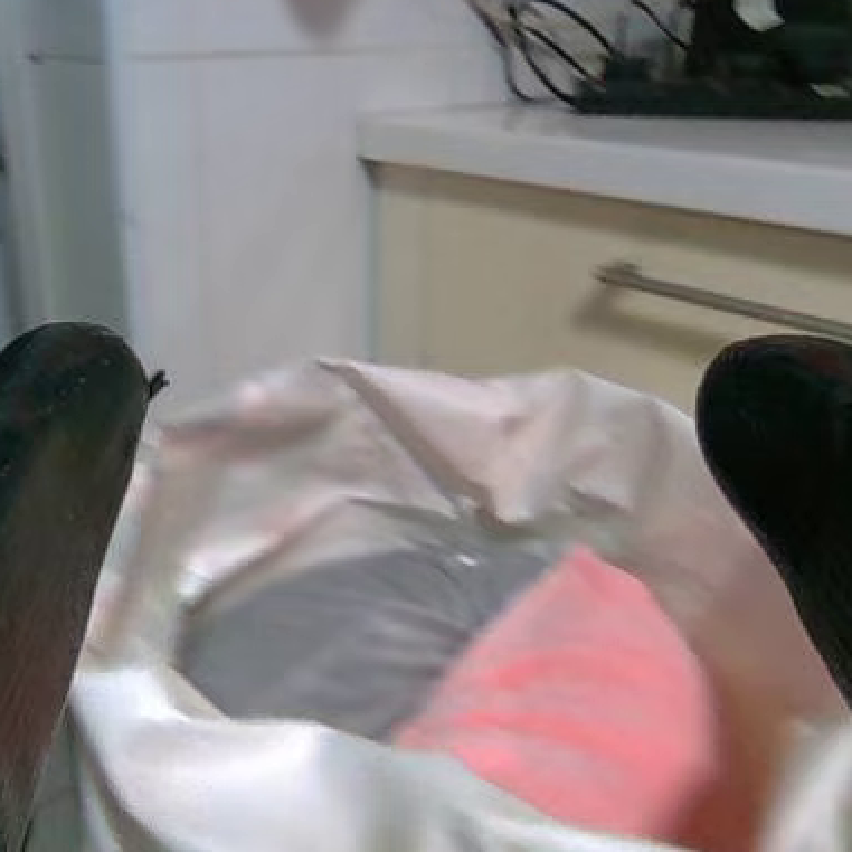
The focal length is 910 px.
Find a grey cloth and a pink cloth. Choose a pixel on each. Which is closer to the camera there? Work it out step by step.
Grey cloth: at (343, 645), depth ≈ 51.1 cm
Pink cloth: at (575, 705), depth ≈ 46.4 cm
Comparison: 46.4 < 51.1
Closer to the camera: pink cloth
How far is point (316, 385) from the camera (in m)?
0.540
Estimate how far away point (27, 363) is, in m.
0.083
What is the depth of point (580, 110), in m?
0.782
